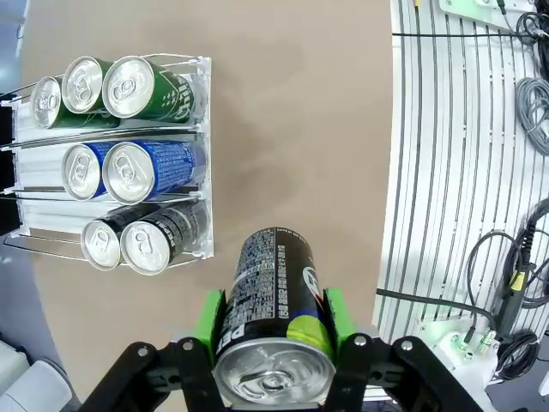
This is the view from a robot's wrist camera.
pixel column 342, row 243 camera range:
37.7 centimetres.
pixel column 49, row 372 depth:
157.5 centimetres.
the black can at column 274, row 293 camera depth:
12.8 centimetres.
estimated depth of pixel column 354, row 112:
34.1 centimetres.
